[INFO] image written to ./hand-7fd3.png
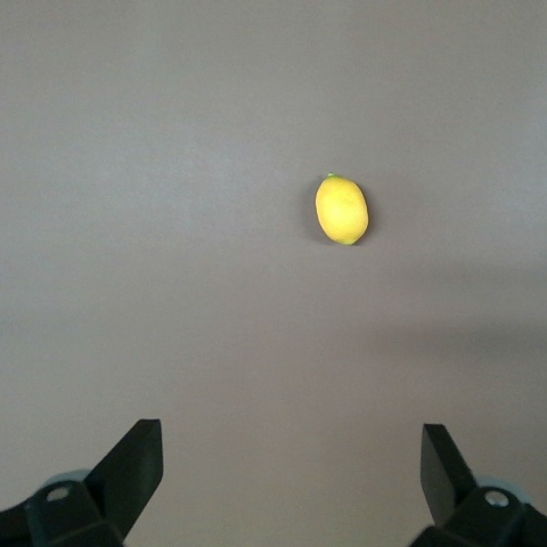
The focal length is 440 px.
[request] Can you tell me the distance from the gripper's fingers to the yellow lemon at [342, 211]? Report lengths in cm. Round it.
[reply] Estimated at 40 cm.
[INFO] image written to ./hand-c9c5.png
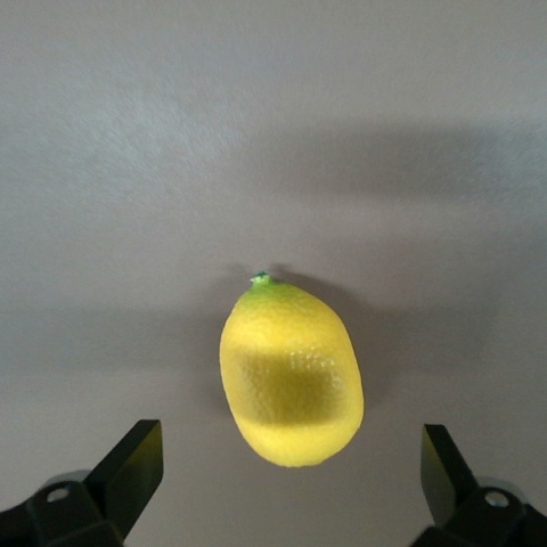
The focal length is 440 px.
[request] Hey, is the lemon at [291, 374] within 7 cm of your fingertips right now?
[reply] Yes
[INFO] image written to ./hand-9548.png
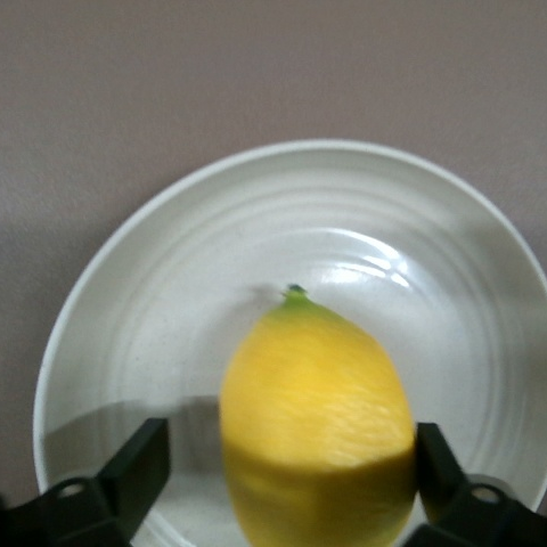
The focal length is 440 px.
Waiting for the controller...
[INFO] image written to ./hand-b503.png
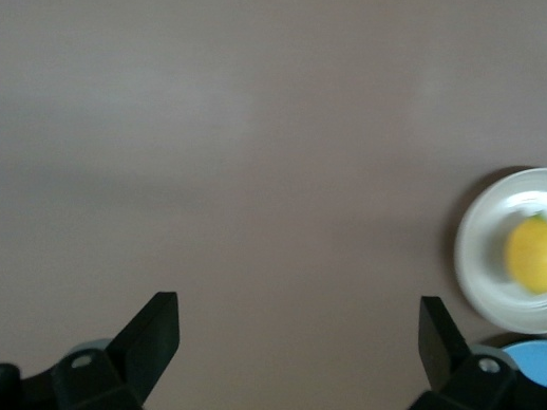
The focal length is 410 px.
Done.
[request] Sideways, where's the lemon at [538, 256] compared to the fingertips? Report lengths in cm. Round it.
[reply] Approximately 24 cm right.
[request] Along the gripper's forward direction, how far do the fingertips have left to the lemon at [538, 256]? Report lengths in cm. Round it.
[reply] 27 cm from the fingertips.
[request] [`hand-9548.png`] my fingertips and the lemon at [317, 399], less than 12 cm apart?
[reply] Yes
